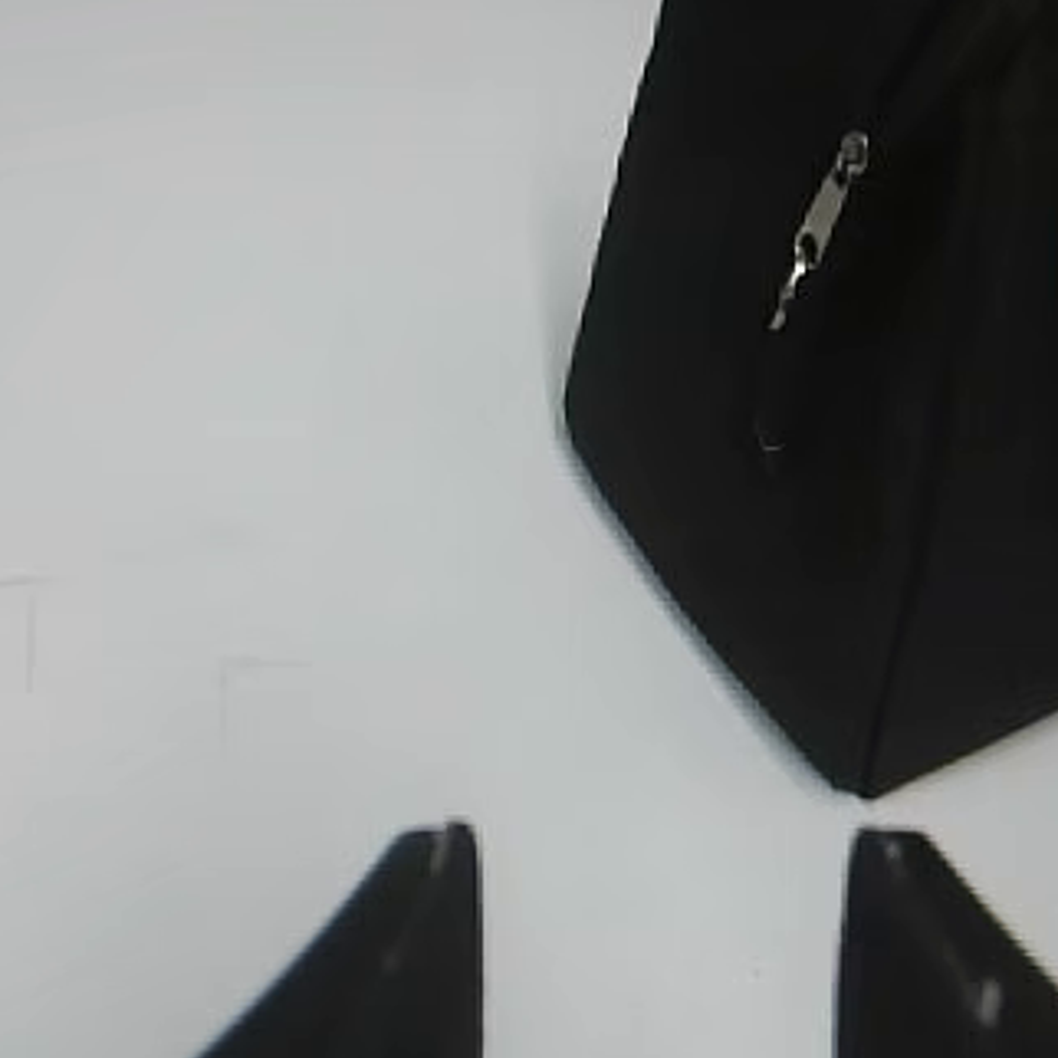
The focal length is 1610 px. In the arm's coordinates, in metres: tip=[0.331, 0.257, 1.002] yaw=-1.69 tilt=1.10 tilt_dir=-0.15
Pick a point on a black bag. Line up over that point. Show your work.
Black bag: pixel (1023, 366)
Where the gripper would land: below the image
Error right in the image: about 0.078 m
Error up in the image: about 0.180 m
Image right, in the arm's axes = (cos(yaw), sin(yaw)) = (cos(-1.69), sin(-1.69)) = (-0.119, -0.993)
Image up, in the arm's axes = (-sin(yaw), cos(yaw)) = (0.993, -0.119)
Move = error right * image right + error up * image up = 0.078 * (-0.119, -0.993) + 0.180 * (0.993, -0.119) = (0.169, -0.099) m
New position = tip + move = (0.331, 0.257) + (0.169, -0.099) = (0.500, 0.158) m
Distance to move = sqrt(0.169^2 + (-0.099)^2) = 0.196 m
Lined up before the move (within 0.02 m)? 0.196 >= 0.02, so no
